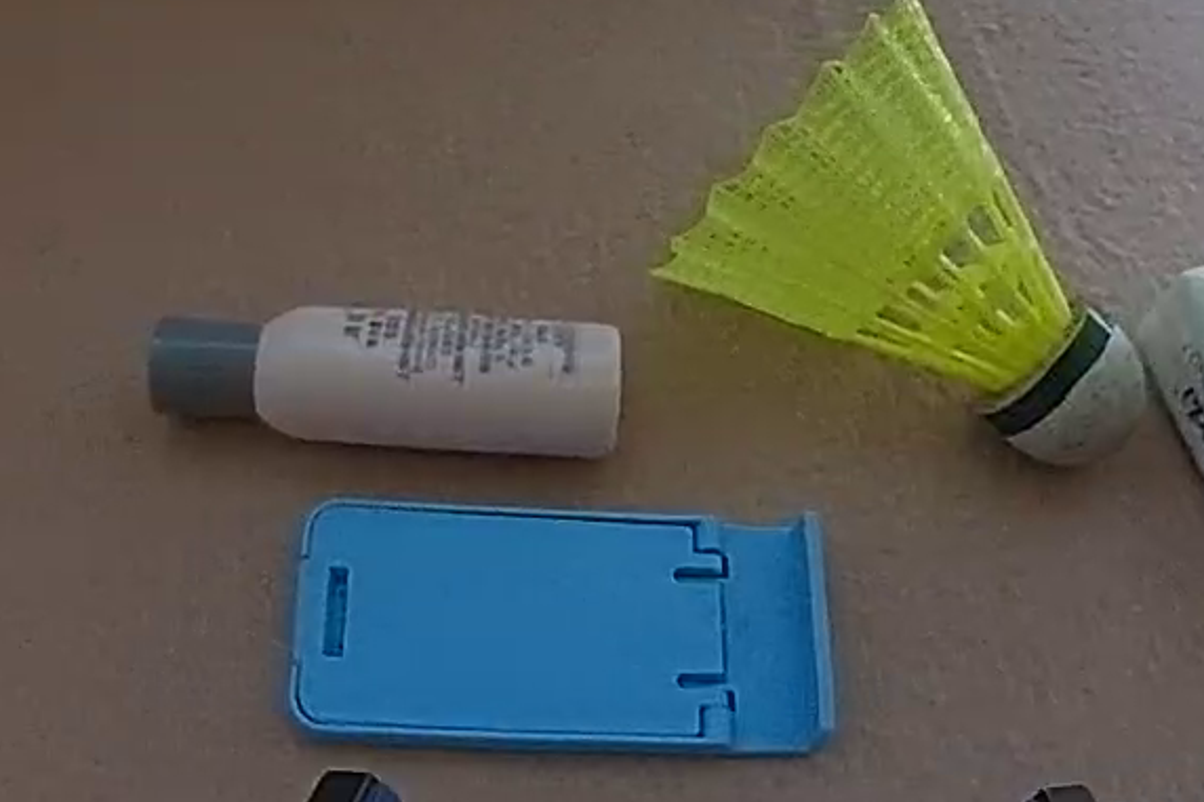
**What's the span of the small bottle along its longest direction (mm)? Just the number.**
71

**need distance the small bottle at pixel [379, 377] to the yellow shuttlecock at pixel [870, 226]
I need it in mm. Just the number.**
75

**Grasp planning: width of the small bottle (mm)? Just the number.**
20

